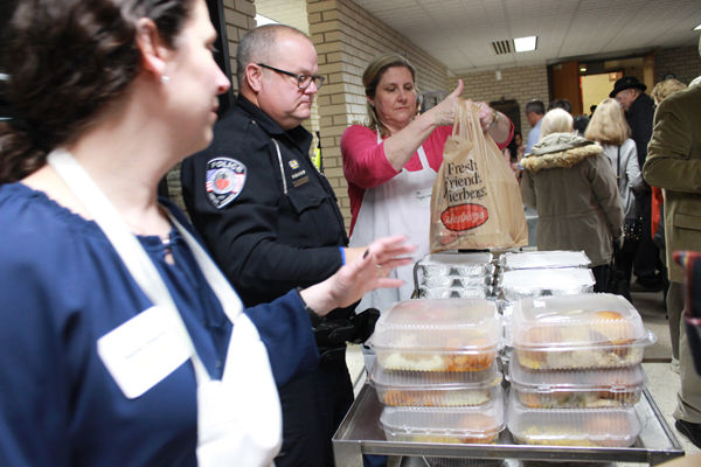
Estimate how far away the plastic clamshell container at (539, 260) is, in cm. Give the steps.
Edges: (499, 263), (589, 259)
Real span: about 32.5 cm
Apparent span = sqrt((589 - 499)^2 + (263 - 259)^2) = 90 px
Focal length: about 520 px
Distance = focal length * real span / apparent span = 520 * 32.5 / 90 = 187.8 cm
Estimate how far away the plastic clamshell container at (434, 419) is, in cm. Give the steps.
Edges: (384, 433), (504, 413)
Real span: about 29.1 cm
Apparent span = sqrt((504 - 384)^2 + (433 - 413)^2) = 122 px
Distance = focal length * real span / apparent span = 520 * 29.1 / 122 = 124.0 cm
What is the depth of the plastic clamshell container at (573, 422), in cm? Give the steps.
Edges: (506, 415), (640, 433)
Real span: about 30.6 cm
Apparent span = sqrt((640 - 506)^2 + (433 - 415)^2) = 135 px
Distance = focal length * real span / apparent span = 520 * 30.6 / 135 = 117.9 cm
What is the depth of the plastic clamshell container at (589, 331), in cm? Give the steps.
Edges: (508, 341), (652, 334)
Real span: about 33.2 cm
Apparent span = sqrt((652 - 508)^2 + (341 - 334)^2) = 144 px
Distance = focal length * real span / apparent span = 520 * 33.2 / 144 = 119.9 cm
